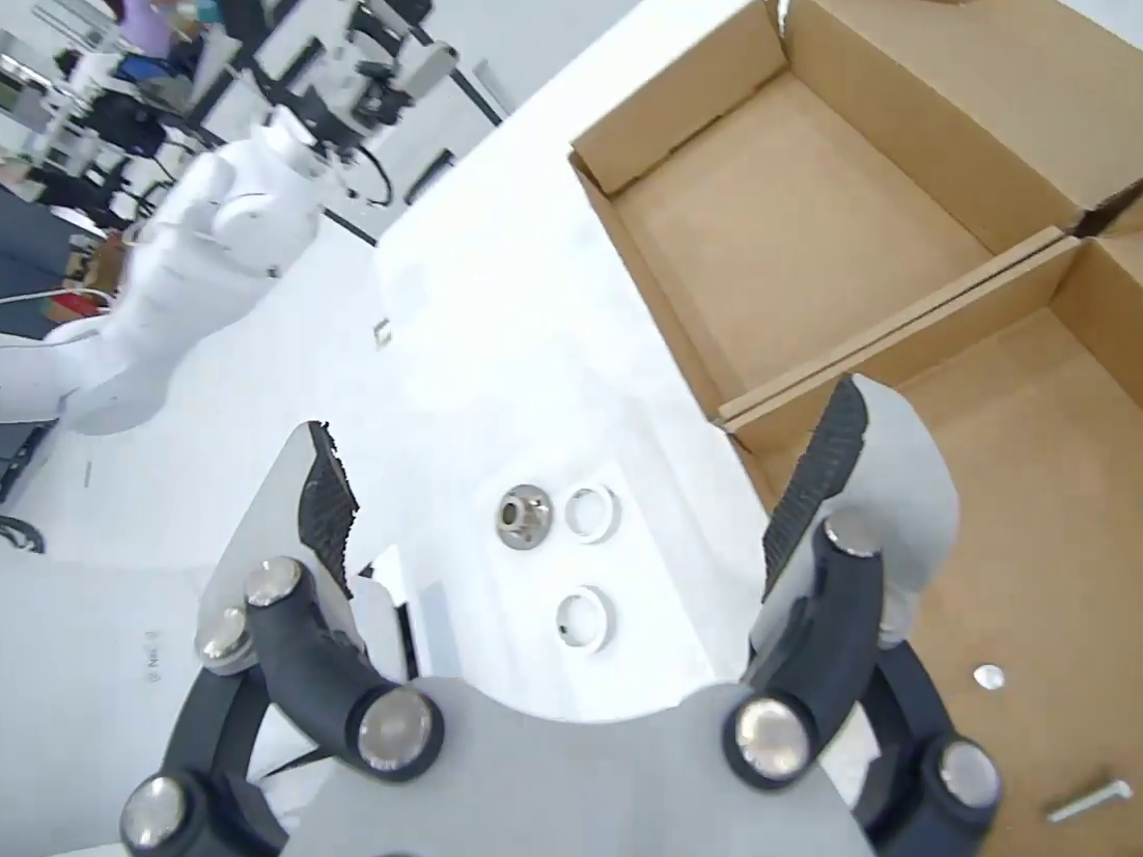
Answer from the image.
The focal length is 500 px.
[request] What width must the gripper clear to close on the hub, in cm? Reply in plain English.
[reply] Around 4.8 centimetres, I'd say.
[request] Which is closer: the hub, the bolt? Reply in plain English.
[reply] the bolt
